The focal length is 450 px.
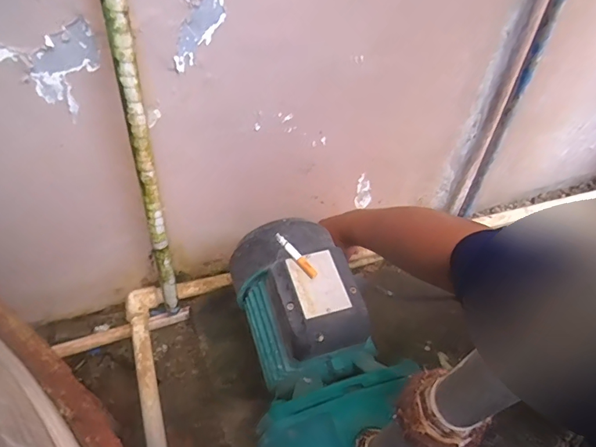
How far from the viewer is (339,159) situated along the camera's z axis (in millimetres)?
690

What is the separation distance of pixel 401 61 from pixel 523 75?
0.686 ft

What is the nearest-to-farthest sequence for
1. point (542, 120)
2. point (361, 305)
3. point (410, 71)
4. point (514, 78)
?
point (361, 305) → point (410, 71) → point (514, 78) → point (542, 120)

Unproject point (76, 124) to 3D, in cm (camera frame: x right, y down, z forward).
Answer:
(-24.4, -10.9, 49.4)

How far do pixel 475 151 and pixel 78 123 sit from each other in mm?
635

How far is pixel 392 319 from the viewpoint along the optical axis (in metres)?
0.77

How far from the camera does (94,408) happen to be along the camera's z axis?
0.881 feet

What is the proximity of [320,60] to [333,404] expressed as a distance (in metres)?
0.40

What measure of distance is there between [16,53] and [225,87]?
20.4 cm

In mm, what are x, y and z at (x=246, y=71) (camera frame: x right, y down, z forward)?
(-58, -173, 510)

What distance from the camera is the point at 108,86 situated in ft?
1.55

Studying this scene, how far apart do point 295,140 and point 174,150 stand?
0.537 feet

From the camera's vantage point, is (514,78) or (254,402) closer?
(254,402)

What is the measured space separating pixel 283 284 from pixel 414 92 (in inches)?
14.49

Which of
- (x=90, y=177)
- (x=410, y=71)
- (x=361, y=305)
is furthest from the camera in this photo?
(x=410, y=71)

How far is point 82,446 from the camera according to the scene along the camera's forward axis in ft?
0.83

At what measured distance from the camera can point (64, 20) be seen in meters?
0.41

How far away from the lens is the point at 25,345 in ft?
0.95

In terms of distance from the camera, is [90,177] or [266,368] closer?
[266,368]

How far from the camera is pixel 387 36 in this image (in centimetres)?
58.0

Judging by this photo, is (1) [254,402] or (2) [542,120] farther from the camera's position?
(2) [542,120]

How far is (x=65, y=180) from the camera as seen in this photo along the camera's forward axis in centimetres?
54.7

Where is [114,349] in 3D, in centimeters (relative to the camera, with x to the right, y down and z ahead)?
(-29.6, 20.3, 72.3)
